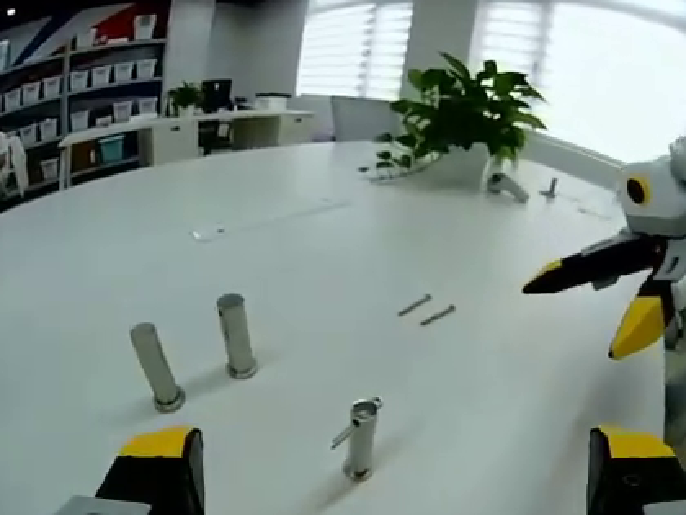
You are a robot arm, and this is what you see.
> From where this photo was taken, how far away is the spot at pixel (379, 144)?
A. 327cm
B. 141cm
C. 93cm
D. 215cm
B.
> Is the spot at pixel (363, 376) more remote from the camera than the spot at pixel (283, 509)?
A. No
B. Yes
B.
> What is the depth separation between the spot at pixel (570, 340) and the spot at pixel (252, 87), the farther of the two?
A. 225cm
B. 929cm
C. 457cm
C.
